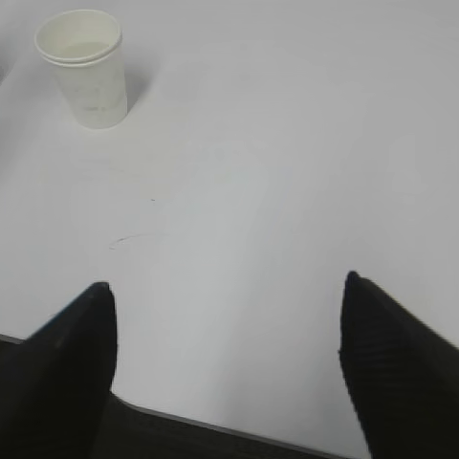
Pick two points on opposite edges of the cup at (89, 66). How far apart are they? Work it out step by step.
Physical size ≈ 6.0 cm
Edge pixels: (58, 84), (120, 50)
Apparent size = √((120 − 58)² + (84 − 50)²) = 71 px
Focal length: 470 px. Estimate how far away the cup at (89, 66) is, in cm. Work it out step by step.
Distance = focal length × physical size / apparent size = 470 × 6.0 / 71 = 39.7 cm
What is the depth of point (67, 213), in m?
0.414
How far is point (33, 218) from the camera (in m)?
0.411
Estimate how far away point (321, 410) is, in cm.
32.5
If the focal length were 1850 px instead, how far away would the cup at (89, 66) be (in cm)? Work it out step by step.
Distance = focal length × physical size / apparent size = 1850 × 6.0 / 71 = 156.3 cm
